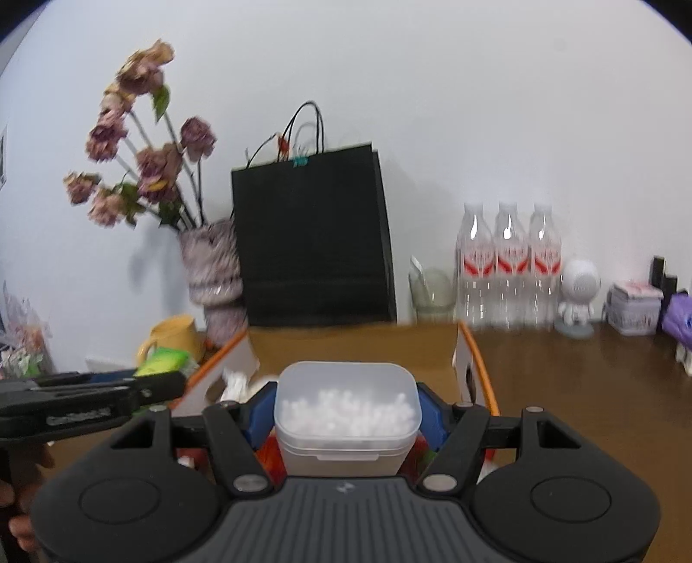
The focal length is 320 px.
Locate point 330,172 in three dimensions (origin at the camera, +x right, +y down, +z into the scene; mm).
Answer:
(-26, -207, 447)

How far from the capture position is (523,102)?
0.412 metres

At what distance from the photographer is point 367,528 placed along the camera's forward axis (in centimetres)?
4.4

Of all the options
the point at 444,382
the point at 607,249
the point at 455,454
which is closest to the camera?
the point at 455,454

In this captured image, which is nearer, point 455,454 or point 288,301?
point 455,454

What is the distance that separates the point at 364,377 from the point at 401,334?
12.84 inches

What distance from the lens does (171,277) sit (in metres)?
0.723

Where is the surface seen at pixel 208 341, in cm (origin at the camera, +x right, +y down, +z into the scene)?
(-28.7, 5.9, 61.7)

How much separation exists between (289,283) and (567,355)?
0.468m

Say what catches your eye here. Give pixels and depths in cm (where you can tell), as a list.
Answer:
- glass (432, 295)
- white figurine (577, 295): 45.1 cm
- green pack (166, 361)
- tin (633, 308)

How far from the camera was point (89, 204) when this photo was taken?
722 mm

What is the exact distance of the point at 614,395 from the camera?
30.7 cm

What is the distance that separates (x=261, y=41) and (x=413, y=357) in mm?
674

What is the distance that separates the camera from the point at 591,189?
0.433m

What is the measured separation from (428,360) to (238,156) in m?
0.527

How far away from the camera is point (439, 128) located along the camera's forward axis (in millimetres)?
474

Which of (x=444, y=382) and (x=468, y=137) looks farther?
(x=468, y=137)

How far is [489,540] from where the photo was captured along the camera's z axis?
39 millimetres
